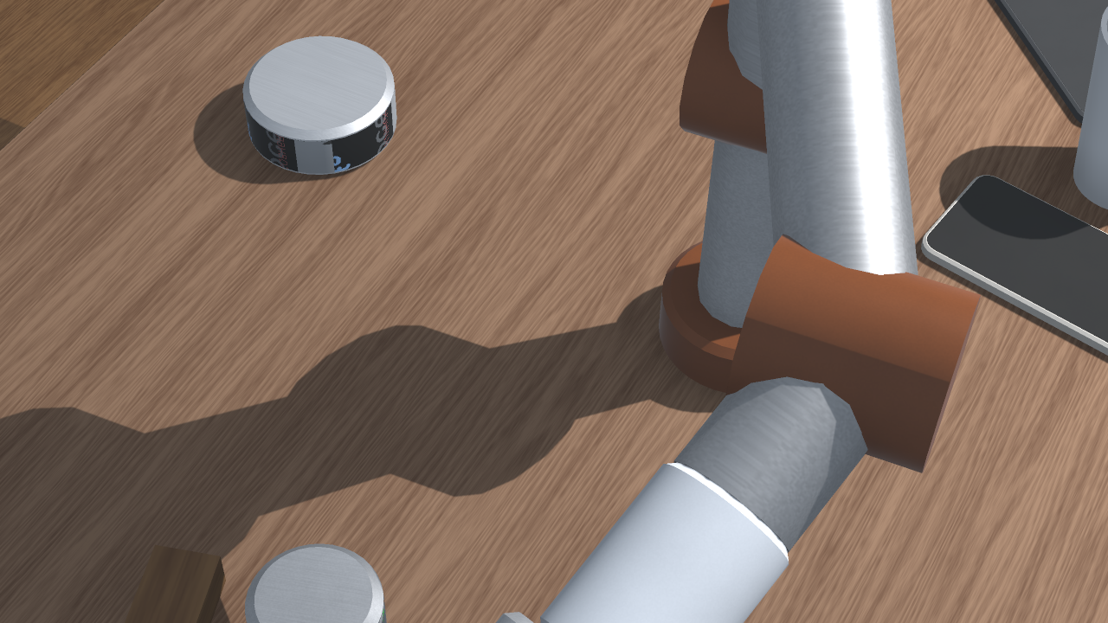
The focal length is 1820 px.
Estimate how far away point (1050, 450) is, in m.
0.909
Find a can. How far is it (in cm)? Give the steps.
Location: (320, 105)
Edge pixels: (245, 112), (395, 98)
Size in the image = sqrt((395 - 245)^2 + (112 - 98)^2) = 151 px
True size ≈ 8.3 cm
Distance from the camera = focal length * true size / size in the image = 1820 * 8.3 / 151 = 100.0 cm
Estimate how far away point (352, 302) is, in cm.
96.3
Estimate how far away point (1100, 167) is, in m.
0.997
